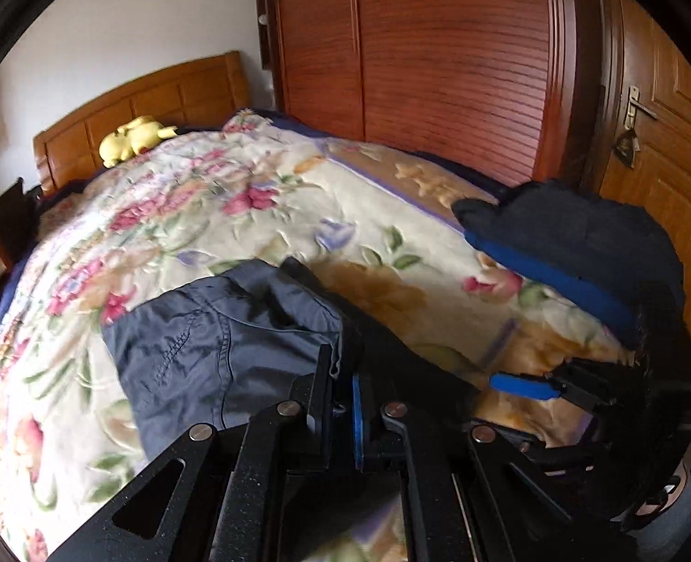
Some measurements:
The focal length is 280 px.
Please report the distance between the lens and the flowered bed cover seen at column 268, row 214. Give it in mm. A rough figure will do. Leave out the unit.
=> 555
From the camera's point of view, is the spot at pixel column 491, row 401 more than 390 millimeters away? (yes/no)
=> no
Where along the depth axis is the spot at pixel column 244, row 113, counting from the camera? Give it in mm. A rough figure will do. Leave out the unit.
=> 1268
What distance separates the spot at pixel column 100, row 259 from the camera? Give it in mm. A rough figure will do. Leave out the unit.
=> 504
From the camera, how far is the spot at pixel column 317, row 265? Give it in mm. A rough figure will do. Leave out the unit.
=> 441
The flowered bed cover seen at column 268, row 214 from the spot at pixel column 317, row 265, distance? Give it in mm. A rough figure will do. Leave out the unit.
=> 197
